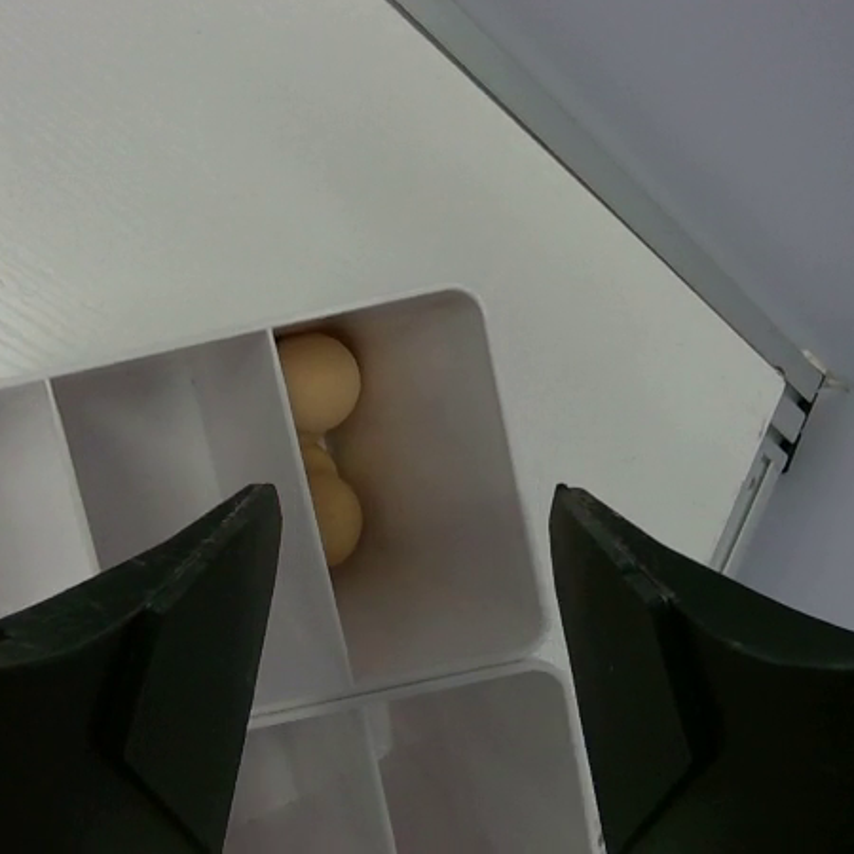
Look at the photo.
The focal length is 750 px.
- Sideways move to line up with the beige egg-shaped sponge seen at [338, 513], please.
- Left: 2.4 centimetres
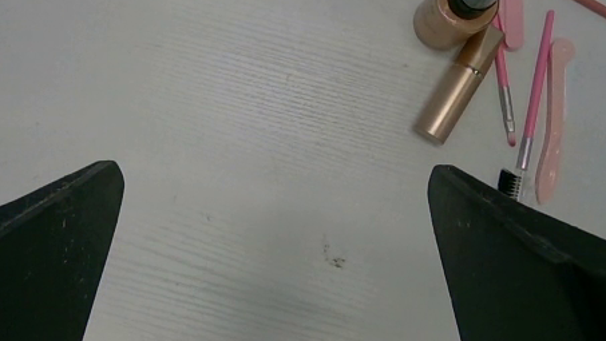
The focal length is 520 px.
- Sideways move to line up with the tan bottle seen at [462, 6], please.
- Right: 9.2 centimetres
